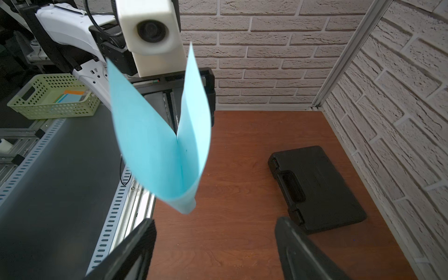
- the black case located at (x=324, y=206) span across: 7.5 in
- farther one between the green perforated basket and the black case located at (x=324, y=206): The green perforated basket
- range the green perforated basket located at (x=44, y=83) to the black case located at (x=324, y=206): 50.1 in
